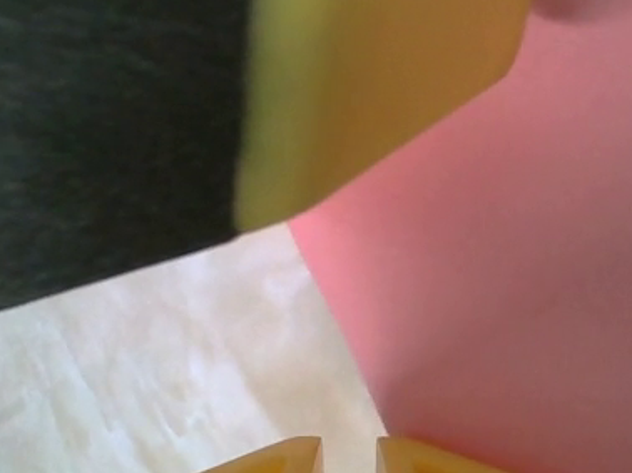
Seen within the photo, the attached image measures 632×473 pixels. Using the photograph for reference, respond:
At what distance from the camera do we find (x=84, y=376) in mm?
193

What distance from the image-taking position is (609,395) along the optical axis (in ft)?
0.253

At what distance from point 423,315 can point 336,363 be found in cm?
2.5

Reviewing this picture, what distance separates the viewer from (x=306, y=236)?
0.371 ft

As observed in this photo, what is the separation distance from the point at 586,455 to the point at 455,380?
20mm

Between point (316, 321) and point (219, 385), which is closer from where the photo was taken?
point (316, 321)

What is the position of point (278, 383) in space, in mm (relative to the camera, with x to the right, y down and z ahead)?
(-7, 28, 128)

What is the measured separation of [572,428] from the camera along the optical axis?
0.267ft

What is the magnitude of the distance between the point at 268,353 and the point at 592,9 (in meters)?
0.085

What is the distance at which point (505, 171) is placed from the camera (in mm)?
83

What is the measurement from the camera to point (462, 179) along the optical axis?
8.8 centimetres

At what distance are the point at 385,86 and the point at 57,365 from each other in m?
0.186

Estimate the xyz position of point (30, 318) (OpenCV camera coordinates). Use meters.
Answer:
(-0.091, 0.026, 0.216)

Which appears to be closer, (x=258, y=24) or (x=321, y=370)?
(x=258, y=24)

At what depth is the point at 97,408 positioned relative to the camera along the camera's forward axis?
0.623 feet

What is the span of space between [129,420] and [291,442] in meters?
0.102

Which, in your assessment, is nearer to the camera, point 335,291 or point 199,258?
point 335,291

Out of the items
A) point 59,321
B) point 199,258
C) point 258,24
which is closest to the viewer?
point 258,24

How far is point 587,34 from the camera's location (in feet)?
0.237

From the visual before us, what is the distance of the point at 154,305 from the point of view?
15.7 cm

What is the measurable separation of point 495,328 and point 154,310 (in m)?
0.094

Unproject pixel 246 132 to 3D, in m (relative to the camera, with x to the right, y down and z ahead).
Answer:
(-0.004, -0.006, 0.040)

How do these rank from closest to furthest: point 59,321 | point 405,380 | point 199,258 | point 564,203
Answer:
point 564,203, point 405,380, point 199,258, point 59,321
